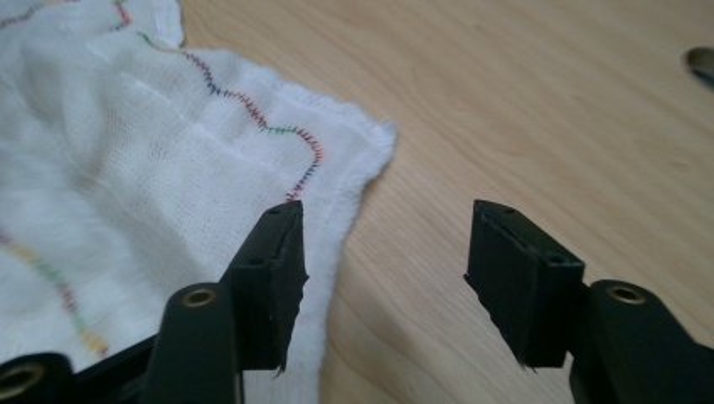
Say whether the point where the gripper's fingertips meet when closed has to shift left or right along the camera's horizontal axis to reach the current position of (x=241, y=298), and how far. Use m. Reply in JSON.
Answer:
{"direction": "left", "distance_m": 0.030}

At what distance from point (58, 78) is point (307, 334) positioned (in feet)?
0.533

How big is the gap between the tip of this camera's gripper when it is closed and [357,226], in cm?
4.4

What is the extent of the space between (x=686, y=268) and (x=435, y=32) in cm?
17.7

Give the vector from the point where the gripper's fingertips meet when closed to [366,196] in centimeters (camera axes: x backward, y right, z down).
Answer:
(-5.1, -0.4, -0.9)

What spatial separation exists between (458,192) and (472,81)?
3.01 inches

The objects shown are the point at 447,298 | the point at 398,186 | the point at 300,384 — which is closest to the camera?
the point at 300,384

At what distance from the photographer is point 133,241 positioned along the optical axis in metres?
0.145

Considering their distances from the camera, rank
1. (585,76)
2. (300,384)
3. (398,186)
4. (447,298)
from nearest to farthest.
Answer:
(300,384) → (447,298) → (398,186) → (585,76)

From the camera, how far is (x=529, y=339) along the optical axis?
7.3cm

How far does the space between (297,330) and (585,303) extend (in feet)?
0.306

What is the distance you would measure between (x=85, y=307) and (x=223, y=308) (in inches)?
4.12

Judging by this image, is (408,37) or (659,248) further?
(408,37)

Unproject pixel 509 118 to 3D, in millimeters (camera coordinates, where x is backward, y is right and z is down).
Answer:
(-194, 81, -44)

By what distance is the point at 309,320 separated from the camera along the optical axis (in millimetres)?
132

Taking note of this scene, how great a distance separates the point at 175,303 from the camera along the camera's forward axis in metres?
0.063

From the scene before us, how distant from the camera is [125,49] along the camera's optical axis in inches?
6.87

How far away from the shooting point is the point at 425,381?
128 mm

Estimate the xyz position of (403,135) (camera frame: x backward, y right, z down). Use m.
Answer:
(-0.182, 0.023, -0.033)

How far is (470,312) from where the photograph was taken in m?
0.141

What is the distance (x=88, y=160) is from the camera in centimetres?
15.6

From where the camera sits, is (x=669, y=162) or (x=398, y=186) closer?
(x=398, y=186)

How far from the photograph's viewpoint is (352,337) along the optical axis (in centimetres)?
13.3

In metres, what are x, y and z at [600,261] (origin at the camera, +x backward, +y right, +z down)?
(-0.157, 0.105, 0.026)

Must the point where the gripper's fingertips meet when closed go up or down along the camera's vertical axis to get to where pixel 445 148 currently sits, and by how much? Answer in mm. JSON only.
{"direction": "up", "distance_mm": 33}

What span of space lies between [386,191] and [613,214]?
0.107m

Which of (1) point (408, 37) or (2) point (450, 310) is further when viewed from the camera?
(1) point (408, 37)
